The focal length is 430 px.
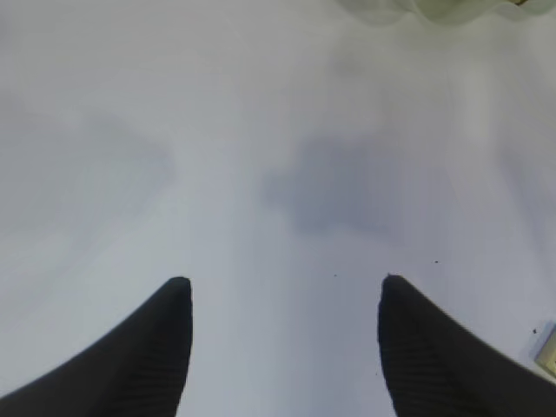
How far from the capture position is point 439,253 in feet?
0.975

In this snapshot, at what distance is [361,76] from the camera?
307mm

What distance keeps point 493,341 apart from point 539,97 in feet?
0.598

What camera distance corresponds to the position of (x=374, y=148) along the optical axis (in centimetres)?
30.1

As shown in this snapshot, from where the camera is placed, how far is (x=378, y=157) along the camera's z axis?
0.300m

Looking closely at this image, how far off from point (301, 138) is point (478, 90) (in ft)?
0.455

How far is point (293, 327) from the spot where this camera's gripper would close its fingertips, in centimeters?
16.6

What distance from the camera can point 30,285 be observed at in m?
0.260

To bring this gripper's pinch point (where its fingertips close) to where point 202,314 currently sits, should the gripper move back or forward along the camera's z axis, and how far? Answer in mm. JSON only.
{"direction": "forward", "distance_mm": 151}

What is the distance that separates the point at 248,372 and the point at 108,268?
10.9 cm

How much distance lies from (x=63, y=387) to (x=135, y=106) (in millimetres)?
238

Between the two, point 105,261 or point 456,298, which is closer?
point 105,261

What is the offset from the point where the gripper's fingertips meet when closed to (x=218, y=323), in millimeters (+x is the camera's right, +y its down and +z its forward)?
(-40, 50, 151)

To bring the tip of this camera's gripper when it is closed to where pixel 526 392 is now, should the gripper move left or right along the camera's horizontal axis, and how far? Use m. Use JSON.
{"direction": "right", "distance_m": 0.036}

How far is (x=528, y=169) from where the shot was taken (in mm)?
314

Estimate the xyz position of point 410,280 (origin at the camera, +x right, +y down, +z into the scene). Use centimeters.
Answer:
(9.0, 5.9, 29.2)

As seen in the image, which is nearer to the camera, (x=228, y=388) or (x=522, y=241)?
(x=228, y=388)

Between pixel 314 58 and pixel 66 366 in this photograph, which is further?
pixel 314 58

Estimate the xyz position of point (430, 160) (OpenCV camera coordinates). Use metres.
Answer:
(0.108, -0.024, 0.305)

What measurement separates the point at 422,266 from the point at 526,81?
163mm

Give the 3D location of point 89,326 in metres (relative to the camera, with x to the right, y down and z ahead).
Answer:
(-0.115, 0.080, 0.262)

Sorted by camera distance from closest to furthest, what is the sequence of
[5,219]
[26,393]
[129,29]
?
[26,393] < [5,219] < [129,29]

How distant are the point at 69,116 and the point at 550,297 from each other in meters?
0.349

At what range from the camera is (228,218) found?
28.1 cm

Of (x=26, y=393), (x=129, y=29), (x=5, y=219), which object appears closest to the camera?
(x=26, y=393)

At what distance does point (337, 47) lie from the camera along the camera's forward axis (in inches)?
12.09

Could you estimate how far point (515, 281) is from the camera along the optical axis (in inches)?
11.89
